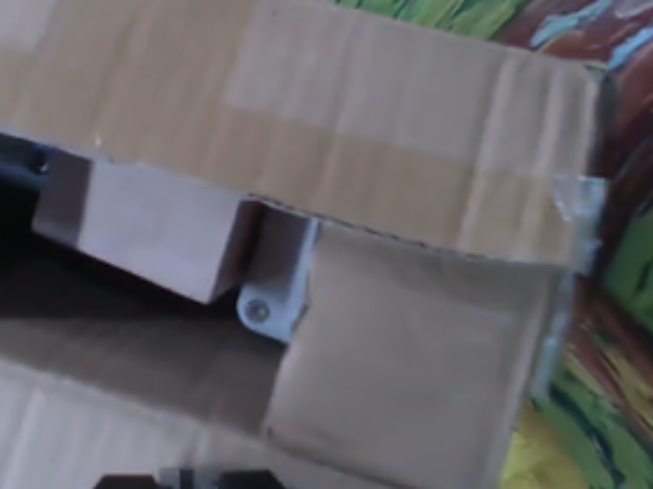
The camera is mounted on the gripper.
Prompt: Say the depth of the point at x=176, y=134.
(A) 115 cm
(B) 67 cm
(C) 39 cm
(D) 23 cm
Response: (D)

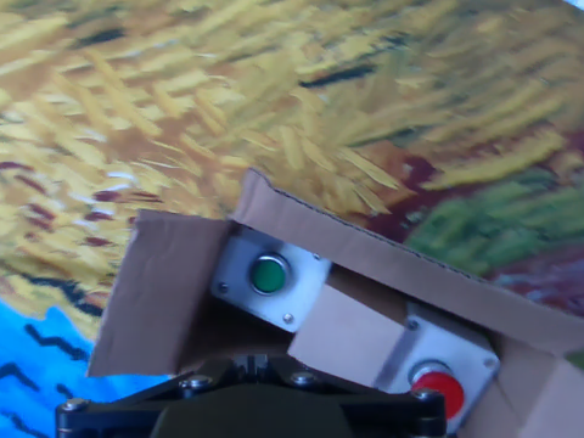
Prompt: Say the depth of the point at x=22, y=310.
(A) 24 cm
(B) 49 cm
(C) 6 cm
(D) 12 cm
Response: (B)

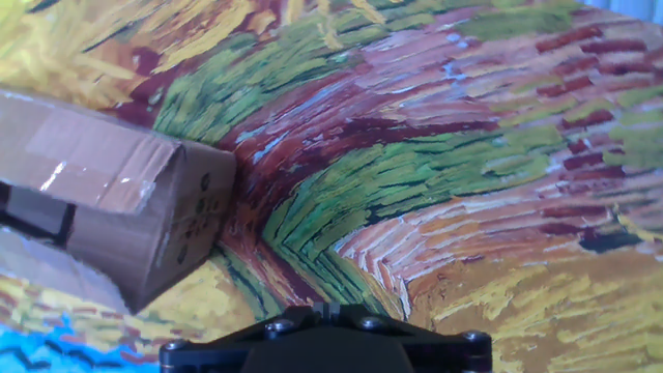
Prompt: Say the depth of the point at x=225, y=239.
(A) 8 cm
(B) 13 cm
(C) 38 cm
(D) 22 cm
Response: (C)

